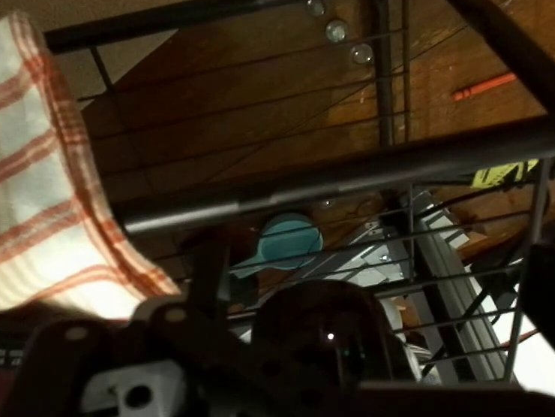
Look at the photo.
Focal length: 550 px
1. distance from camera to the point at (370, 361) (millimetres)?
It's roughly 161mm from the lens.
2. What is the depth value of the point at (472, 89) (millimetres)?
Somewhere near 537mm.
3. camera to the point at (122, 263) distance pls
[millimetres]
It's about 188mm away.
4. The point at (227, 213) is how far from the camera (millimetres)?
It's roughly 186mm from the lens.
